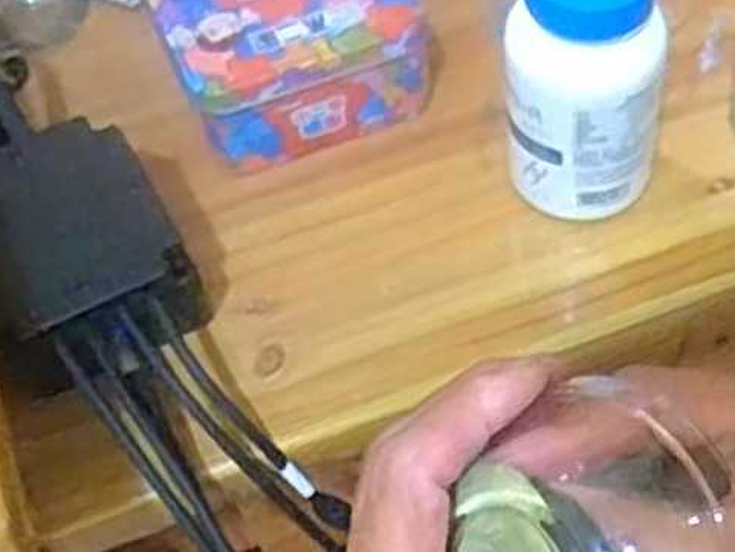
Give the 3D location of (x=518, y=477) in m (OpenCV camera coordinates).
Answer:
(0.036, 0.048, 0.261)

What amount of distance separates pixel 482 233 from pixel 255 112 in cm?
10.3

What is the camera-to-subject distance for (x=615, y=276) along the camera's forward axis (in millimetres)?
458

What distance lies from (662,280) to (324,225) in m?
0.14

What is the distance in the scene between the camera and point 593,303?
0.45 meters

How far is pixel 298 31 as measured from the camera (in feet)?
1.58

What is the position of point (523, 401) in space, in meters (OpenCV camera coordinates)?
(0.038, 0.031, 0.272)

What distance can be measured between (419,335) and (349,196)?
79 millimetres

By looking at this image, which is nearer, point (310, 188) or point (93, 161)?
point (93, 161)

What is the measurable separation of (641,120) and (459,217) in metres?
0.09

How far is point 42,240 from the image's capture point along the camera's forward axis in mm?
435

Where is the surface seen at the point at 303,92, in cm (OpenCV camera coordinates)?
(-2.3, -7.2, 48.2)

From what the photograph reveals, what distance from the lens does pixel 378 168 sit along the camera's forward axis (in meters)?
0.51

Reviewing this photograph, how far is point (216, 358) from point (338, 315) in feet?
0.17

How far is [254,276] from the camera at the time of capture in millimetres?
481

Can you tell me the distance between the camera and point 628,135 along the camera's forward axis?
0.43 metres

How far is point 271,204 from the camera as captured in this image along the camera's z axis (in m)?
0.50

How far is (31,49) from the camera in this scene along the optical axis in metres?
0.56

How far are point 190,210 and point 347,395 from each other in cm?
11.5
